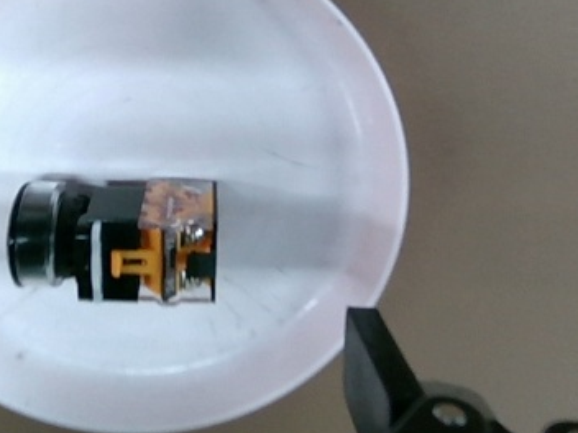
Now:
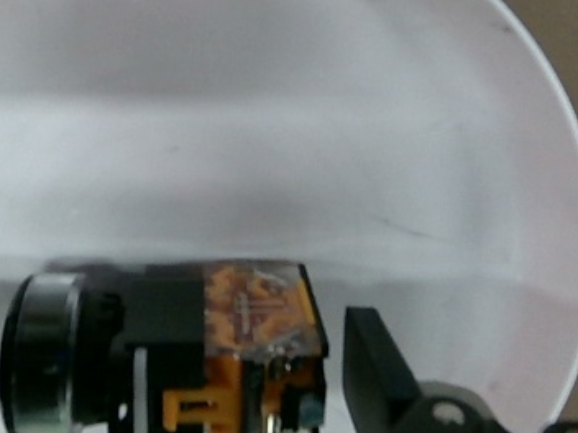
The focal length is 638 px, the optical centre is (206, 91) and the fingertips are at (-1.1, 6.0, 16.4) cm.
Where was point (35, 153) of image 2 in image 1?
[33, 100]
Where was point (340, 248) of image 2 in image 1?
[242, 171]
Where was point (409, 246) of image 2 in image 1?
[289, 171]
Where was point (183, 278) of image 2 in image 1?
[131, 187]
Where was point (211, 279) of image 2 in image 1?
[150, 188]
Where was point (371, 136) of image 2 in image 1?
[262, 94]
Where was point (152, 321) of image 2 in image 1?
[105, 206]
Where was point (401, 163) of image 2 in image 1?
[283, 113]
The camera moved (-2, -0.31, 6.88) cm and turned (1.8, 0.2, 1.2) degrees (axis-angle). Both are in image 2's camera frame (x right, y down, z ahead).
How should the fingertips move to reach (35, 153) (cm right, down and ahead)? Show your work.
Match in image 1: (33, 100)
Lens distortion: small
With the camera's turn undone = (33, 100) rotated by (-1.8, -0.2, -1.2) degrees = (31, 124)
Parallax in y = 124 − 153 = -29 px
Pixels from centre = 124 − 91 = 33 px
Depth = (focal length × move down − pixels from centre × move ahead) / parallax = (638 × (-0.31) − 33 × 6.88) / (-29) = (-197.78 − 227.04) / (-29) = -424.82 / (-29) = 14.6 cm
Right of the camera = (x − centre x) × depth / focal length = (35 − 206) × 14.6 / 638 = -3.9 cm
Down from the camera = (y − centre y) × depth / focal length = (153 − 91) × 14.6 / 638 = 1.4 cm
Offset = (right, down, depth) − fingertips = (-3.9, 1.4, 14.6) − (-1.1, 6.0, 16.4) = (-2.8, -4.6, -1.8) cm
Is that point where the fingertips would close? no
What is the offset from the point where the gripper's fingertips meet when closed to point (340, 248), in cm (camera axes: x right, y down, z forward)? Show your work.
Match in image 1: (242, 171)
Lens distortion: small
With the camera's turn undone = (242, 171) rotated by (-1.8, -0.2, -1.2) degrees = (242, 191)
Parallax in x = 242 − 340 = -98 px
Pixels from centre = 242 − 206 = 36 px
Depth = (focal length × move right − pixels from centre × move ahead) / parallax = (638 × (-2) − 36 × 6.88) / (-98) = (-1276 − 247.68) / (-98) = -1523.68 / (-98) = 15.5 cm
Right of the camera = (x − centre x) × depth / focal length = (340 − 206) × 15.5 / 638 = 3.3 cm
Down from the camera = (y − centre y) × depth / focal length = (248 − 91) × 15.5 / 638 = 3.8 cm
Offset = (right, down, depth) − fingertips = (3.3, 3.8, 15.5) − (-1.1, 6.0, 16.4) = (4.4, -2.2, -0.9) cm
Is that point where the fingertips would close? no
